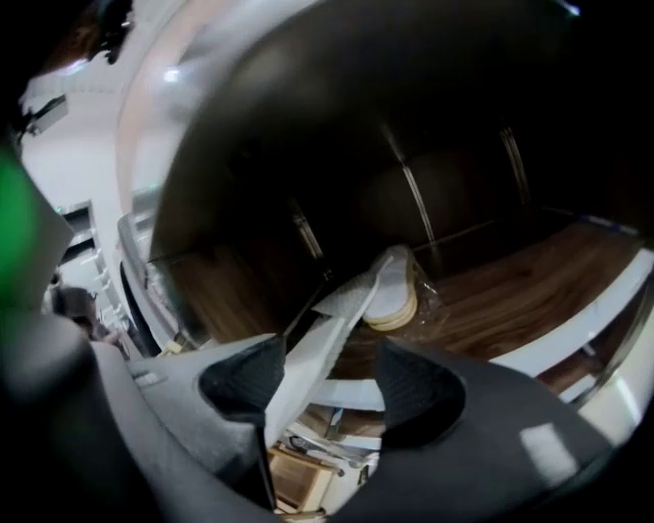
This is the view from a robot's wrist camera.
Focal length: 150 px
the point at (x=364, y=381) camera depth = 13.9 centimetres
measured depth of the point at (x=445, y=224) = 36.8 centimetres
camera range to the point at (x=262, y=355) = 6.6 centimetres
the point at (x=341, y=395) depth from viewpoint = 13.9 centimetres
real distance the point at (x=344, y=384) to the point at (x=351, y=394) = 1.4 centimetres
